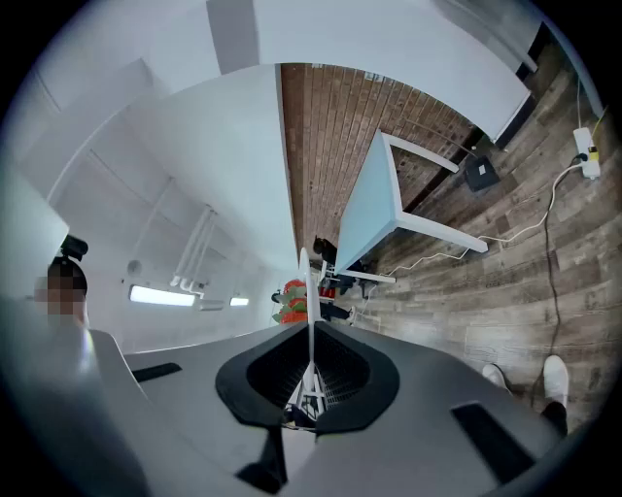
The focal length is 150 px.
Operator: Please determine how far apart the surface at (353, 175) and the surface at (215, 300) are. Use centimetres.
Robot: 339.3 cm
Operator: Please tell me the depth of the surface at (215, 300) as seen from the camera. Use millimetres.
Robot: 2730 mm
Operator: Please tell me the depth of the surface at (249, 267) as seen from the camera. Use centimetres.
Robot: 446.2 cm
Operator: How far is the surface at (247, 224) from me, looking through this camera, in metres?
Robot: 2.422 m
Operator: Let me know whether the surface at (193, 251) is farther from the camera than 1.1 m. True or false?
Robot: True
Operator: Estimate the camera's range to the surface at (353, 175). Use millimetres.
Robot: 1265 mm
